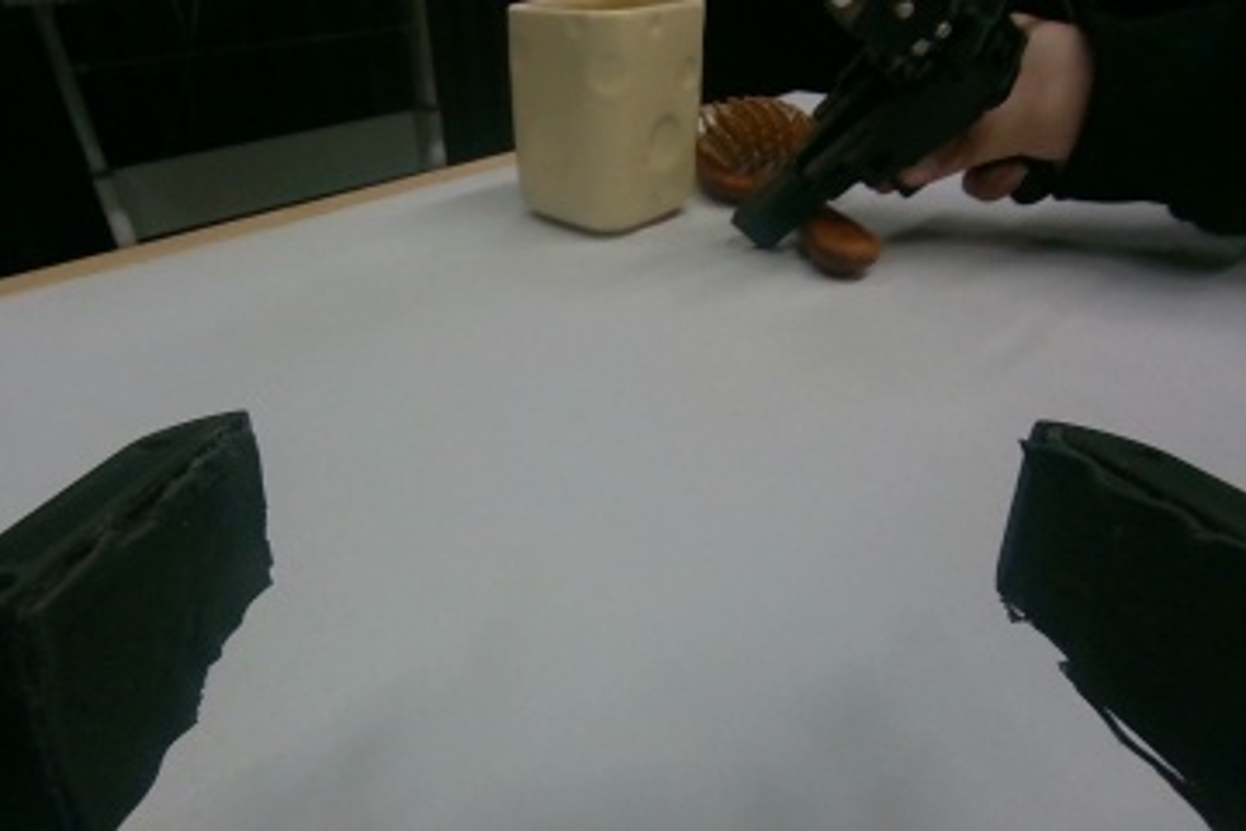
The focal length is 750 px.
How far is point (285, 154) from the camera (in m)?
1.69
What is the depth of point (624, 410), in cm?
26.9
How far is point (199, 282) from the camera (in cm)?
38.8
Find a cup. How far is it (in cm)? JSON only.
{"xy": [603, 53], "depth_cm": 35.7}
